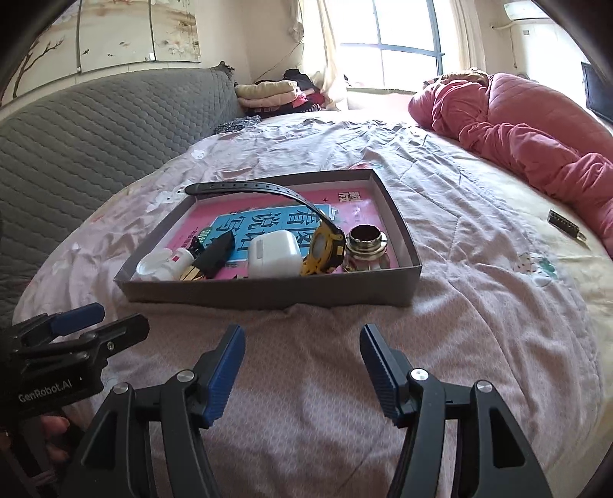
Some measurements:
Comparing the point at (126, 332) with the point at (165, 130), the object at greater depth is the point at (165, 130).
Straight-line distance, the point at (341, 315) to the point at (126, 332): 0.15 m.
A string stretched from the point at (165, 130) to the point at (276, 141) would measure 0.67 m.
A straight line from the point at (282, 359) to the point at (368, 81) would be 3.64 m long.
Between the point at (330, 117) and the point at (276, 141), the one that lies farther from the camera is the point at (330, 117).
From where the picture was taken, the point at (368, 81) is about 2.44 m away.
